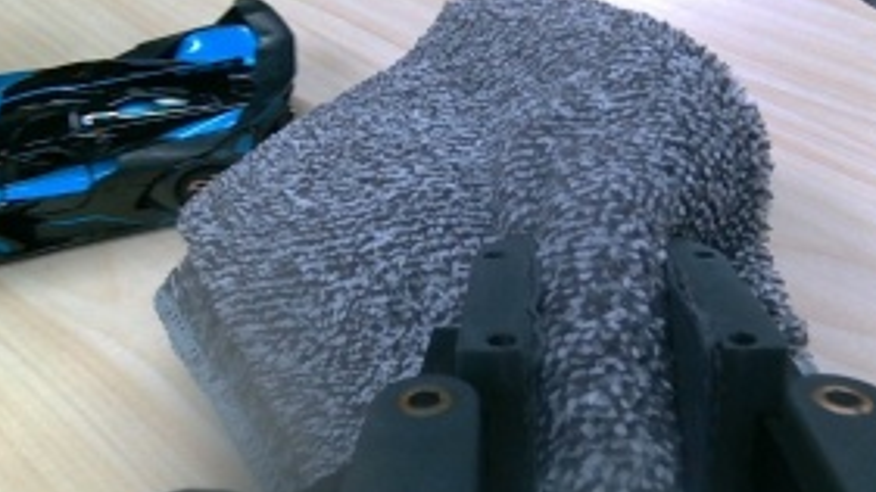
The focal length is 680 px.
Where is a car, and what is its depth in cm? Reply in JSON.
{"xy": [42, 160], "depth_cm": 20.1}
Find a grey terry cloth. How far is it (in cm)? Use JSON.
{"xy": [556, 126], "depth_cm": 11.1}
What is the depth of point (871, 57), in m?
0.245
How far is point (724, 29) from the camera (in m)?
0.258
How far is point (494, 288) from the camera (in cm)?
8.1
